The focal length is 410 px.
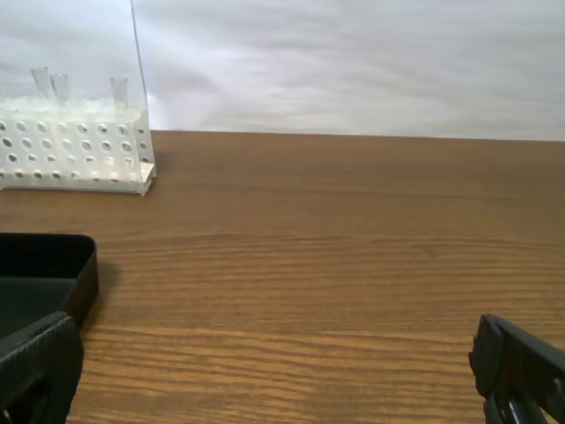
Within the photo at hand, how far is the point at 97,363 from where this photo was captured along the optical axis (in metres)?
0.28

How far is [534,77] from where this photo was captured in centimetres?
58.3

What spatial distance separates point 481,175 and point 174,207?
393 millimetres

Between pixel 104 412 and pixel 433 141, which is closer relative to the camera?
pixel 104 412

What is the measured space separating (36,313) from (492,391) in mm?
331

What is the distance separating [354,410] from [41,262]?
27.3 centimetres

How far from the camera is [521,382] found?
79 mm

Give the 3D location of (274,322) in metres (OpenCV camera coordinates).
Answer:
(-0.006, 0.087, 0.318)

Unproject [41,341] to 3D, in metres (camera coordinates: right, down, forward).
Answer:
(-0.051, 0.028, 0.085)

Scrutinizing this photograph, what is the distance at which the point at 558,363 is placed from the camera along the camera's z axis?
0.238ft

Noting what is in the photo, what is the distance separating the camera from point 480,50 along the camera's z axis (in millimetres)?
562

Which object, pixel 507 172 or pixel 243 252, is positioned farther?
pixel 507 172

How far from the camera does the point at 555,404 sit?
0.07 metres

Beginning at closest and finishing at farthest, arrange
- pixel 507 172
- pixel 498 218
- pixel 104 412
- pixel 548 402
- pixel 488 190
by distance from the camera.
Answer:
pixel 548 402 < pixel 104 412 < pixel 498 218 < pixel 488 190 < pixel 507 172

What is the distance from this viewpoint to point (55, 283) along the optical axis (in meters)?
0.34

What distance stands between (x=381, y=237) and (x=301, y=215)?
0.09m

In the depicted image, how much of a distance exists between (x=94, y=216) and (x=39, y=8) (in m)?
0.32

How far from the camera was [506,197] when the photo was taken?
0.49 metres

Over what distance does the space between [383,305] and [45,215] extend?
35.9cm

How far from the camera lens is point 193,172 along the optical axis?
0.52m

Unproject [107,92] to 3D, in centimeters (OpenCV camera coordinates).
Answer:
(-25.8, -17.6, 59.1)

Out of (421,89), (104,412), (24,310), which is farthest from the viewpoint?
(421,89)

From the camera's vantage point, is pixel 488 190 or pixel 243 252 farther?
pixel 488 190
